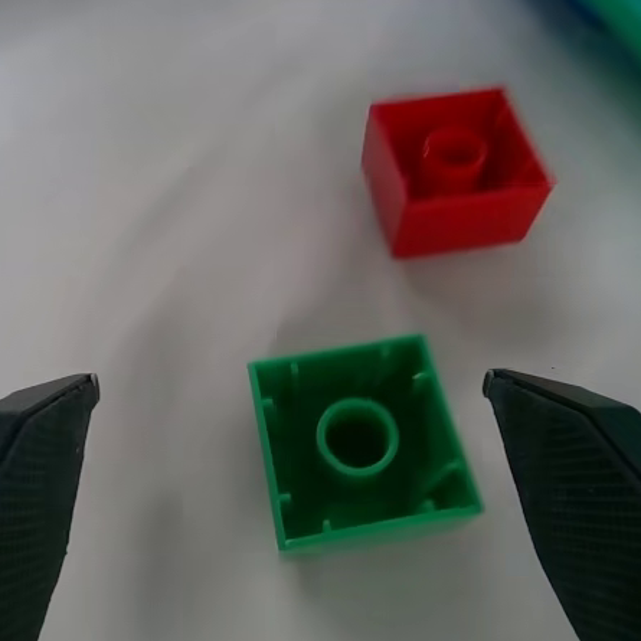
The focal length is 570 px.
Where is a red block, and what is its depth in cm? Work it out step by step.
Location: (458, 180)
Edge pixels: (367, 183), (539, 159)
Apparent span = √((539 - 367)² + (183 - 159)²) = 174 px
True span ≈ 4.3 cm
Distance from the camera = focal length · true span / apparent span = 570 · 4.3 / 174 = 14.1 cm
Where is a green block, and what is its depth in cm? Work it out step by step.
Location: (363, 454)
Edge pixels: (349, 348), (382, 537)
Apparent span = √((382 - 349)² + (537 - 348)²) = 192 px
True span ≈ 3.6 cm
Distance from the camera = focal length · true span / apparent span = 570 · 3.6 / 192 = 10.7 cm
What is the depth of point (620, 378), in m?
0.133
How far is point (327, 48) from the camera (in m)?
0.191
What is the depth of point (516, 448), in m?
0.094
